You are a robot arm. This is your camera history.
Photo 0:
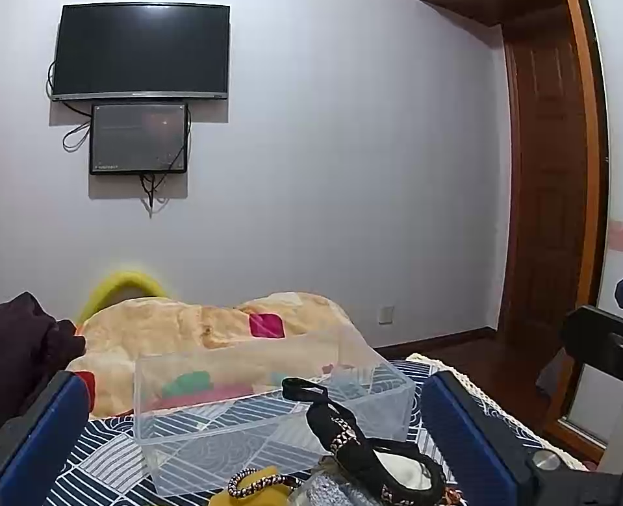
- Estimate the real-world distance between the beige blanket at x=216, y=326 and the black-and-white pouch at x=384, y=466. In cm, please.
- 69.7cm
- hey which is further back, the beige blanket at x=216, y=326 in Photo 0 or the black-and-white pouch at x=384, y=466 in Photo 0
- the beige blanket
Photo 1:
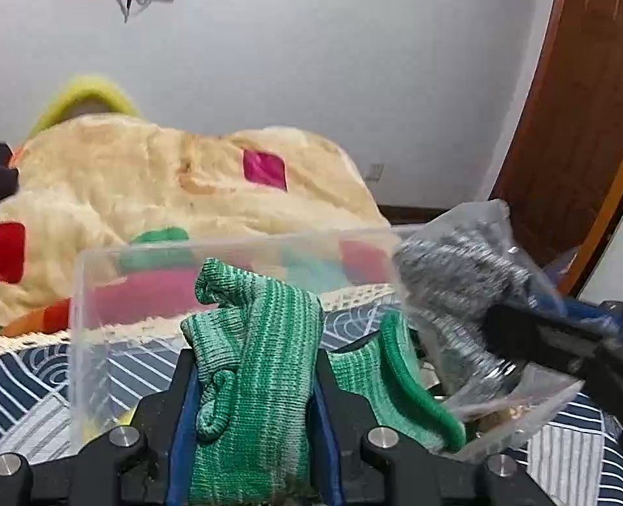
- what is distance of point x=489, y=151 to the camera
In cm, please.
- 217.9cm
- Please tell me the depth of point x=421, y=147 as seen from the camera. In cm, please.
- 193.9cm
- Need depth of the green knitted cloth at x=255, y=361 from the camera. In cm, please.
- 9.6cm
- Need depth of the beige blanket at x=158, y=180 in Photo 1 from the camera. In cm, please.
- 58.5cm
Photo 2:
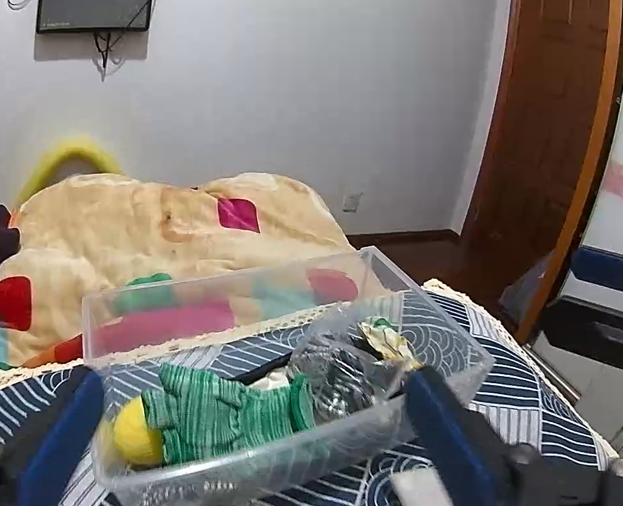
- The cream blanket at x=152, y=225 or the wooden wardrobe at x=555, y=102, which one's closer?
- the cream blanket
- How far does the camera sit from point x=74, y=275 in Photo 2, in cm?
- 53.7cm
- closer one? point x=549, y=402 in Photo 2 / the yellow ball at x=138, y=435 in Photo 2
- the yellow ball at x=138, y=435 in Photo 2
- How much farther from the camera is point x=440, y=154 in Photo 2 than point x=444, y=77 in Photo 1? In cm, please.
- 42.3cm
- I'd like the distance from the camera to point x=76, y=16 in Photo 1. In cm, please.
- 96.6cm
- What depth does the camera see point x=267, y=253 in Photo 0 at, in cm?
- 177.3cm
